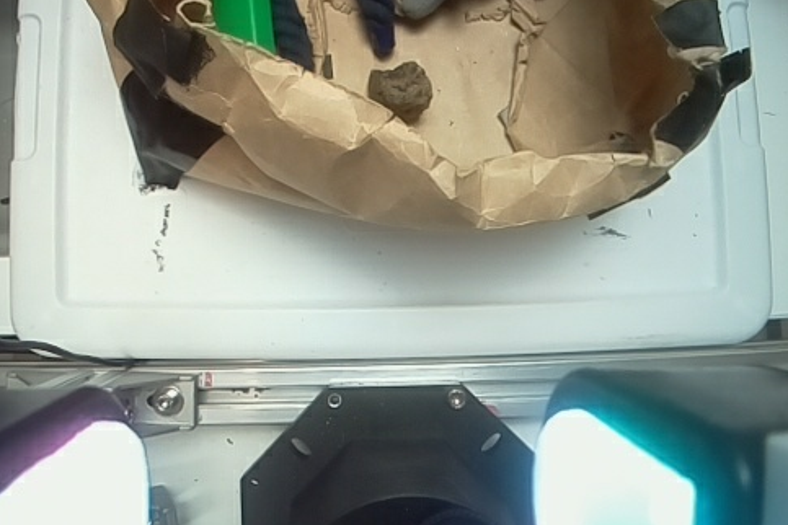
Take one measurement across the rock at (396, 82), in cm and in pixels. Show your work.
Real size ≈ 3.1 cm
Edges: (378, 70), (429, 105)
Apparent size = √((429 - 378)² + (105 - 70)²) = 62 px
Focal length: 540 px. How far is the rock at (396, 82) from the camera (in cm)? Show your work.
Depth = focal length · real size / apparent size = 540 · 3.1 / 62 = 27.0 cm
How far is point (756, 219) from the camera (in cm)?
28.0
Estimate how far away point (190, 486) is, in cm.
28.1
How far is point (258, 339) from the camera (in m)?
0.283
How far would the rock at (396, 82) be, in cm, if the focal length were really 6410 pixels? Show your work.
Depth = focal length · real size / apparent size = 6410 · 3.1 / 62 = 320.5 cm
